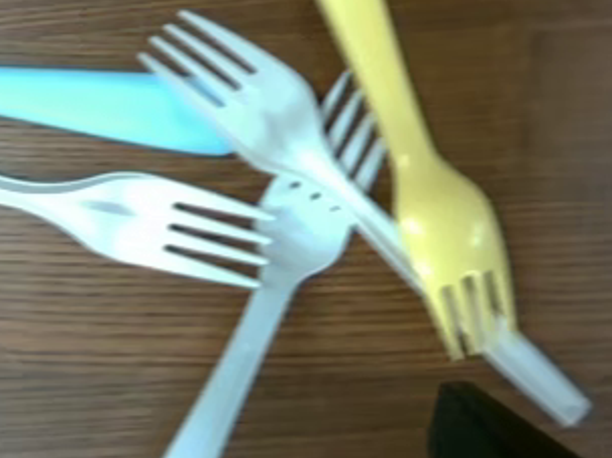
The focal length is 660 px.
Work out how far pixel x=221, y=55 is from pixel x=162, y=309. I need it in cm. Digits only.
7.7
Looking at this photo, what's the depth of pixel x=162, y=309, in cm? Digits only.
19.3
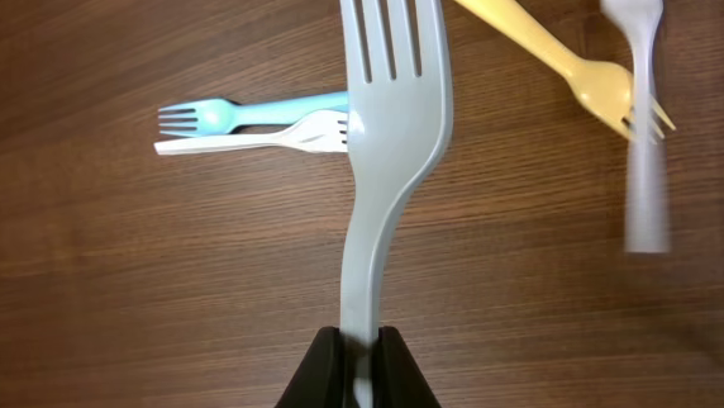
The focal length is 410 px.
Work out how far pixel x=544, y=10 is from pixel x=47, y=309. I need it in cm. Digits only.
42.2
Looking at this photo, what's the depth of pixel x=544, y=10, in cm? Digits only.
21.6
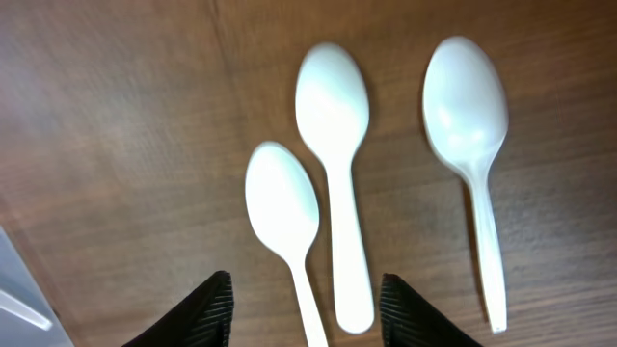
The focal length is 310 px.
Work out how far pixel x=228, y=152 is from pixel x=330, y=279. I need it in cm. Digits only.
9.2
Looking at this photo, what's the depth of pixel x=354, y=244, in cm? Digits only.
17.1
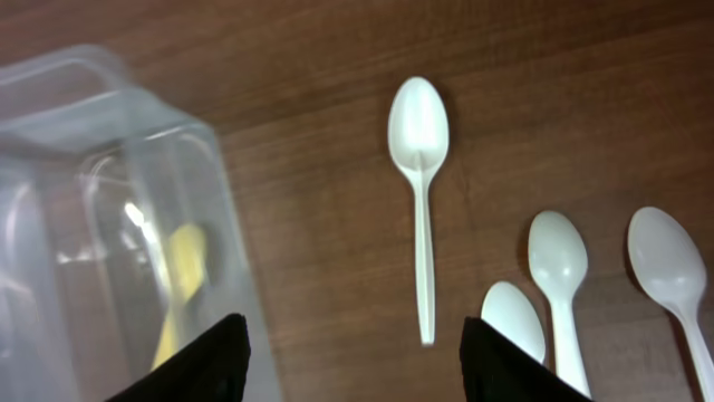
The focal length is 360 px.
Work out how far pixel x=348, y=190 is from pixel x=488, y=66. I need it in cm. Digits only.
12.0
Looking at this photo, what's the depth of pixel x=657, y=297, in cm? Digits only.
21.6
